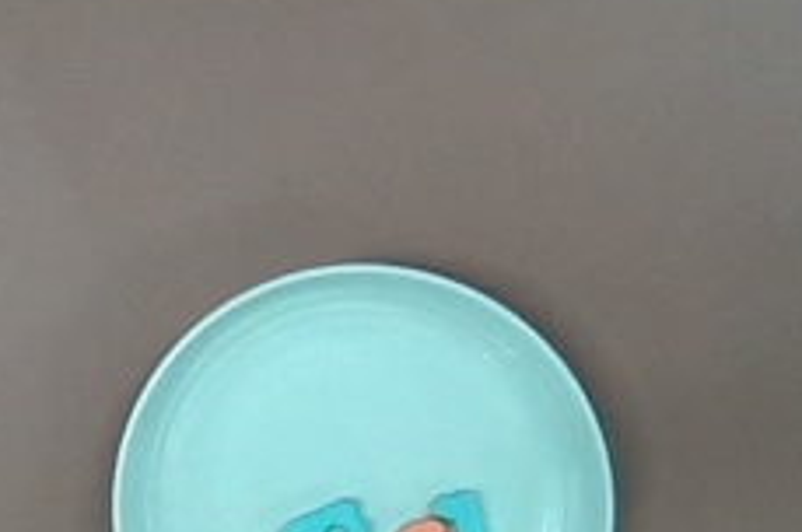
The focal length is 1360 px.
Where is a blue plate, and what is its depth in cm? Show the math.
Location: (362, 502)
Edge pixels: (113, 509), (611, 509)
Size in pixels = 611 − 113 = 498 px
Real size ≈ 19.9 cm
Depth = focal length × real size / size in pixels = 1360 × 19.9 / 498 = 54.3 cm
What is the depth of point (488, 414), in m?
0.554
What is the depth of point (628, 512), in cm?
55.8
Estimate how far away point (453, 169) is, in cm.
55.4
